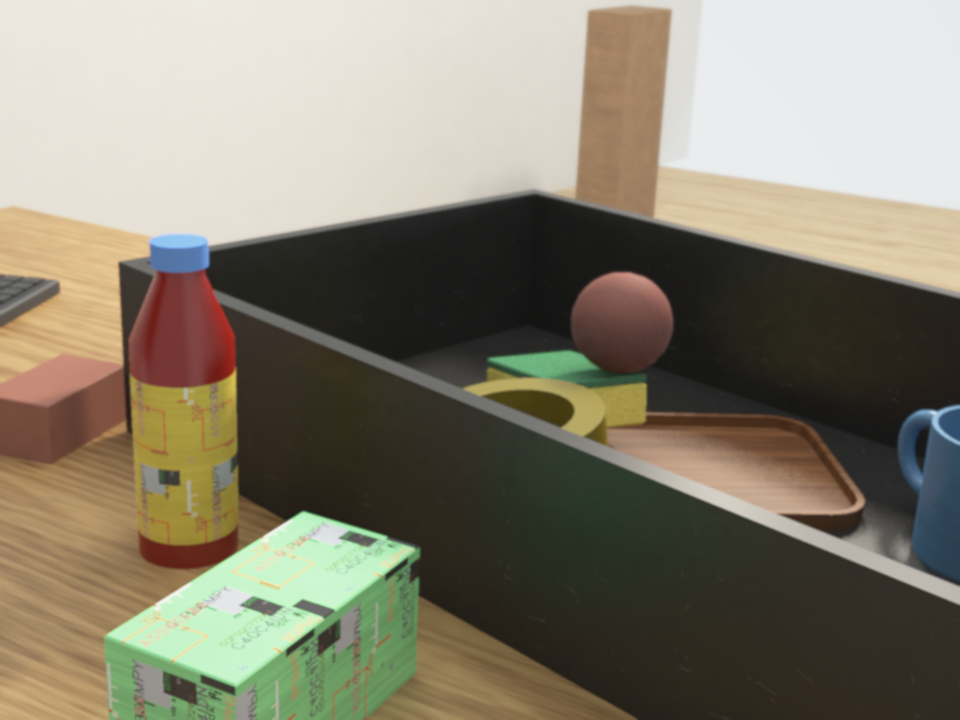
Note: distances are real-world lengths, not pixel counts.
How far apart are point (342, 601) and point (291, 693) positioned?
0.045m

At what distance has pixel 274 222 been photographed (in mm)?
3967

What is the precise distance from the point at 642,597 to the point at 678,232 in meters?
0.480

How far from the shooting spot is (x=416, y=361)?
1.056 meters

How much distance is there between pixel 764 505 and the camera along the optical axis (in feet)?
2.700

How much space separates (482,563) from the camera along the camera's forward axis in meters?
0.668

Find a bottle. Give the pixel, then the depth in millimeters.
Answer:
(184, 413), 698 millimeters

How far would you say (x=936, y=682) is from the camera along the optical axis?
49.6 centimetres

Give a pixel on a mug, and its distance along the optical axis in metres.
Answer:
(936, 488), 0.751 metres

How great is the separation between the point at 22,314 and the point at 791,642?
80.1 centimetres

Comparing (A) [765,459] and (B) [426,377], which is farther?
(A) [765,459]

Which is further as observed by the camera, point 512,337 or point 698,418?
point 512,337

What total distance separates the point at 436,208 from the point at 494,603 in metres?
0.455

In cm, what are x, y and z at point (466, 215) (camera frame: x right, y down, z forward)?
(-1.1, -11.6, 106.8)

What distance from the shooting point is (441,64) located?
4.409 meters

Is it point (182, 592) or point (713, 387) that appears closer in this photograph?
point (182, 592)

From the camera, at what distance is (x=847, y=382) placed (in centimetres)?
94.3

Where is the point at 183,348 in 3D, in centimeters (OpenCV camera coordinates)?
(-15.4, -0.6, 68.7)

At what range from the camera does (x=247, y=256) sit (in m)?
0.924
